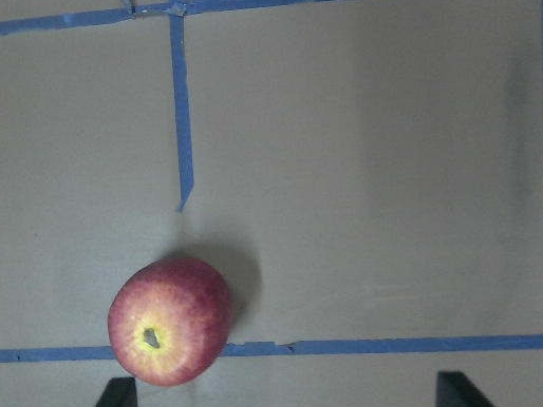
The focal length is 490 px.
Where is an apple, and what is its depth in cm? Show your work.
Position in the image: (168, 323)
Edges: (124, 367), (218, 273)
Apparent size = sqrt((218 - 124)^2 + (367 - 273)^2) = 133 px
Actual size ≈ 8.2 cm
Distance = focal length * actual size / apparent size = 490 * 8.2 / 133 = 30.2 cm
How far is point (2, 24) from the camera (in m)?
0.350
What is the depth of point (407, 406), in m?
0.333
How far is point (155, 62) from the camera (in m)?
0.338
